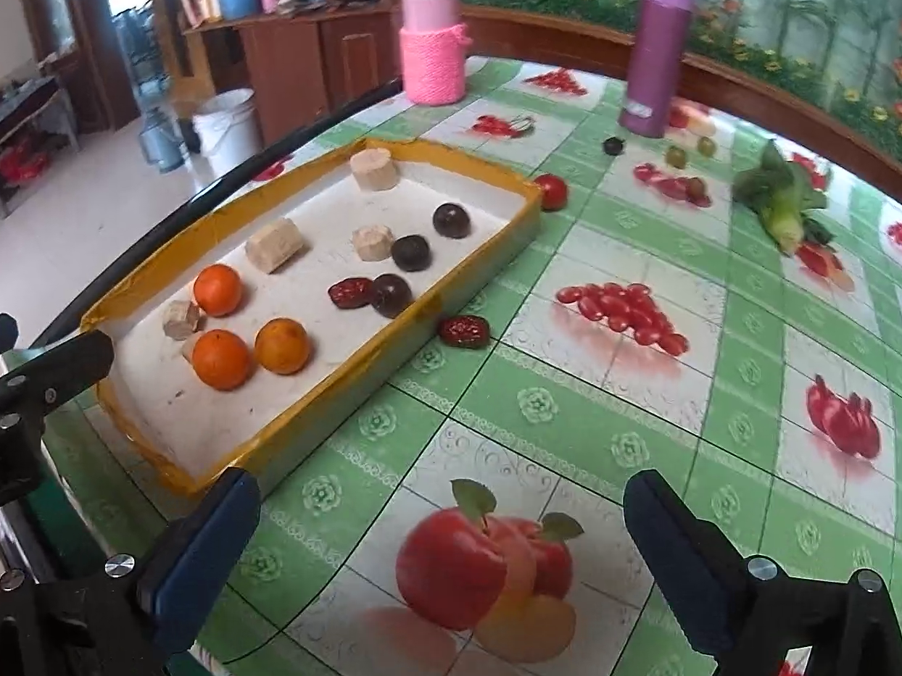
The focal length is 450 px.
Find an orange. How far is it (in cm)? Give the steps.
Location: (282, 342)
Endpoints: (283, 318), (283, 374)
Span in pixels = 374 - 318 = 56 px
Real span: about 3.1 cm
Distance = focal length * real span / span in pixels = 450 * 3.1 / 56 = 24.9 cm
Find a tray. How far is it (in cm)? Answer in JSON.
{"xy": [193, 430], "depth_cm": 22.3}
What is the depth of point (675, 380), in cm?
24.5
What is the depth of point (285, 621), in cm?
16.5
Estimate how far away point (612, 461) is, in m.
0.216
